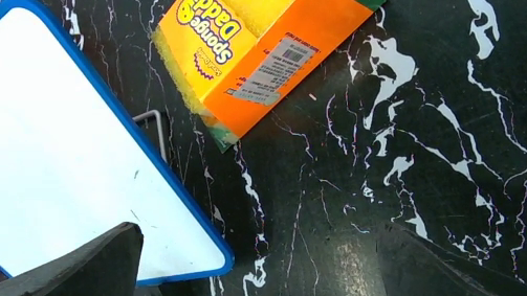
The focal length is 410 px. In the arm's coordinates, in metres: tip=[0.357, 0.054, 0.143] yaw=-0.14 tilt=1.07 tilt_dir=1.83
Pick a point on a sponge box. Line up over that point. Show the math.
Sponge box: at (270, 29)
Where the gripper would land: (382, 222)
Error right in the picture ~ -0.032 m
Error up in the picture ~ 0.106 m
Picture right, in the arm's axes = (cos(yaw), sin(yaw)) = (cos(-0.14), sin(-0.14)) = (0.990, -0.140)
Picture up, in the arm's axes = (-sin(yaw), cos(yaw)) = (0.140, 0.990)
Move = error right * picture right + error up * picture up = -0.032 * (0.990, -0.140) + 0.106 * (0.140, 0.990) = (-0.017, 0.109) m
Target = tip + move = (0.357, 0.054) + (-0.017, 0.109) = (0.340, 0.163) m
Distance to move = sqrt((-0.017)**2 + 0.109**2) = 0.110 m
Lined up before moving (within 0.02 m)? 0.110 >= 0.02, so no
